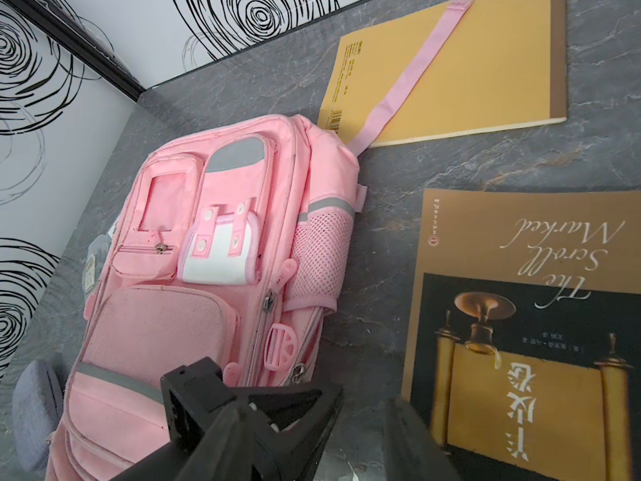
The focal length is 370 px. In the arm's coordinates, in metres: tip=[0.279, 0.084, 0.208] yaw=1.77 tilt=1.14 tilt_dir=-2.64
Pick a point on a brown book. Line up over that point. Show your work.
Brown book: at (540, 336)
Spot straight below the gripper: (475, 446)
Gap right in the picture ≈ 0.053 m
Gap up in the picture ≈ 0.054 m
Picture right, in the arm's axes = (cos(yaw), sin(yaw)) = (cos(1.77), sin(1.77)) = (-0.198, 0.980)
Picture up, in the arm's axes = (-sin(yaw), cos(yaw)) = (-0.980, -0.198)
Move = gap right × picture right + gap up × picture up = 0.053 × (-0.198, 0.980) + 0.054 × (-0.980, -0.198) = (-0.063, 0.041) m
Goal = tip + move = (0.279, 0.084) + (-0.063, 0.041) = (0.216, 0.125) m
Distance to move = √((-0.063)² + 0.041²) = 0.075 m
Lined up to begin with (within 0.02 m)? 0.075 ≥ 0.02, so no
